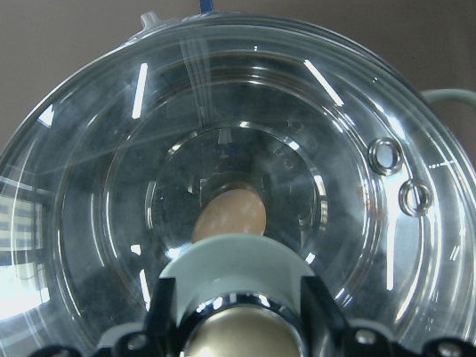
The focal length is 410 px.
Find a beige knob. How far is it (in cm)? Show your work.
Pixel: (237, 211)
Opposite edges: (199, 217), (264, 210)
Apparent span = √((264 - 199)² + (217 - 210)²) = 65 px
True span ≈ 4.6 cm
Distance = focal length · true span / apparent span = 410 · 4.6 / 65 = 29.0 cm
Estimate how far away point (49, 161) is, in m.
0.215
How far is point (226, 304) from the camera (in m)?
0.138
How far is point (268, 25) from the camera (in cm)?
19.1
